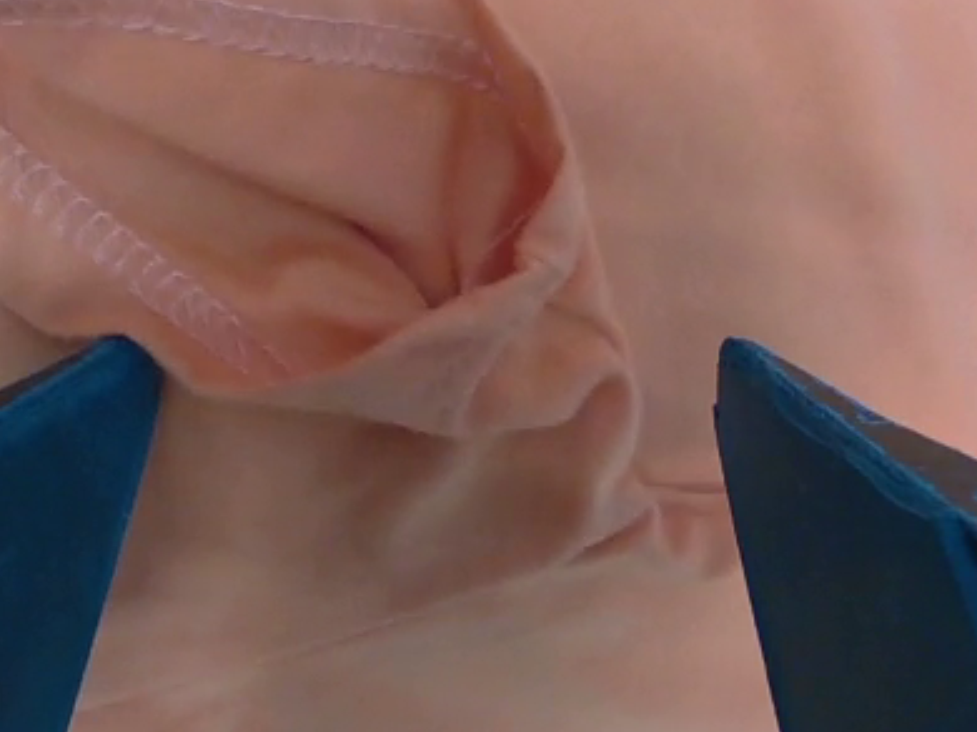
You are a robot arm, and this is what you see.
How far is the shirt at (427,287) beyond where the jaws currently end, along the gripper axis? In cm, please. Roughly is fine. 2 centimeters.
